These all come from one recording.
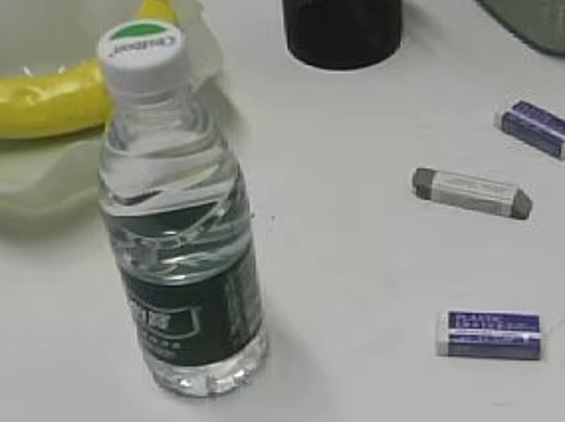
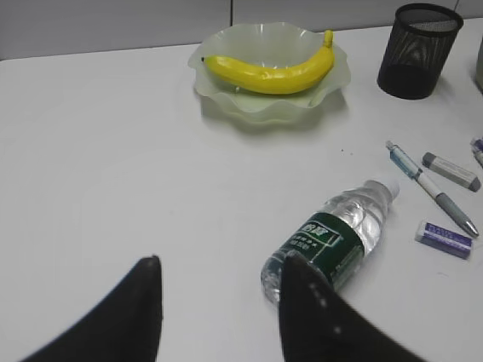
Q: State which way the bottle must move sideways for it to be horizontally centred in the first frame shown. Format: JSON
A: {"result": "right"}
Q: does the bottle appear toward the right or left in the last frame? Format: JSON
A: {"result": "right"}
